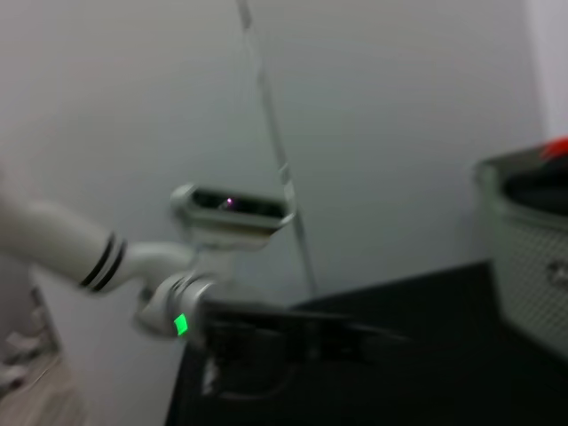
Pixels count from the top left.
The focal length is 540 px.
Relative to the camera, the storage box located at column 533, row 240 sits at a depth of 20.0 inches.
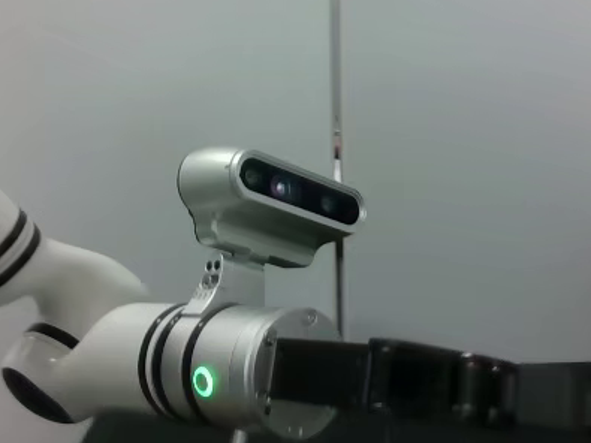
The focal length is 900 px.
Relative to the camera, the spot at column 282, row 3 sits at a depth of 27.5 inches.
